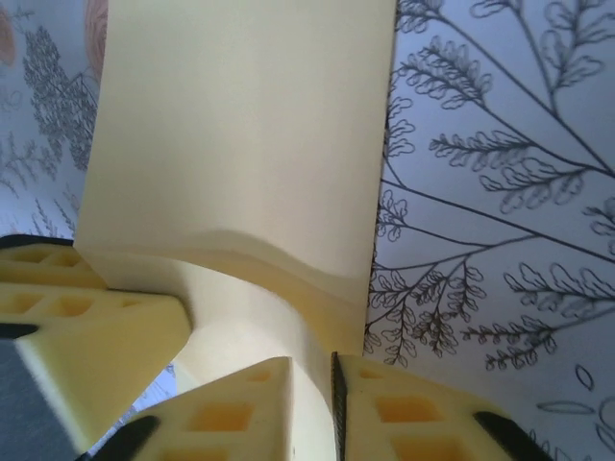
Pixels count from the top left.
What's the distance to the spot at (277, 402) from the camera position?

6.7 cm

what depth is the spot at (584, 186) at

6.2 cm

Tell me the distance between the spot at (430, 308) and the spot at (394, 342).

1.5 cm

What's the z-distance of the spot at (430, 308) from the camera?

8.5 cm

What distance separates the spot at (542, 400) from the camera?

7.5 cm

